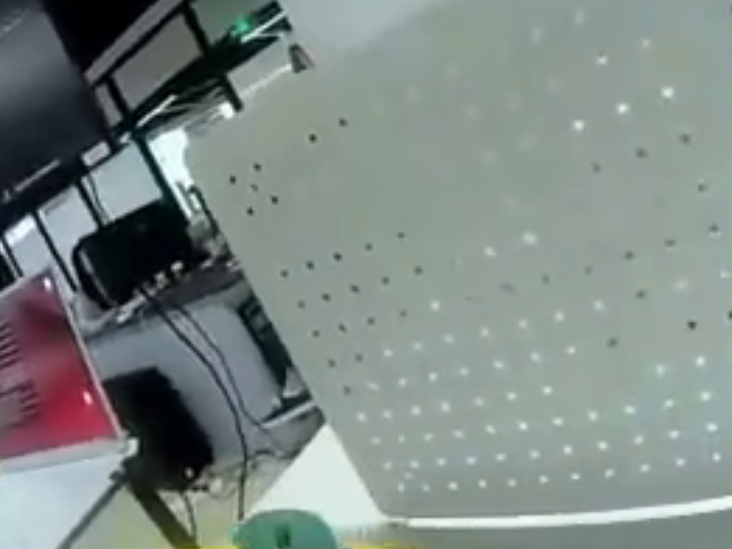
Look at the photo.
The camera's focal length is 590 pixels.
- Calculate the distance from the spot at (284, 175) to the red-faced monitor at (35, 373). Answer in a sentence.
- Measured point to point, the spot at (284, 175) and the red-faced monitor at (35, 373) are 0.518 meters apart.
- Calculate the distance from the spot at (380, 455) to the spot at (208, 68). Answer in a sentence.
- Measured point to point, the spot at (380, 455) and the spot at (208, 68) are 4.054 meters apart.
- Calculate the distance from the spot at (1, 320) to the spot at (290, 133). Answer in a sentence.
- Measured point to point, the spot at (1, 320) and the spot at (290, 133) are 0.566 meters apart.
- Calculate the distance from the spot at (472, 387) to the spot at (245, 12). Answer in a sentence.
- Measured point to point, the spot at (472, 387) and the spot at (245, 12) are 3.862 meters apart.
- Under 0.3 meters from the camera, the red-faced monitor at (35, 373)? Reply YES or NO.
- NO
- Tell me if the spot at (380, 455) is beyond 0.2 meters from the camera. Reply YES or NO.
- YES
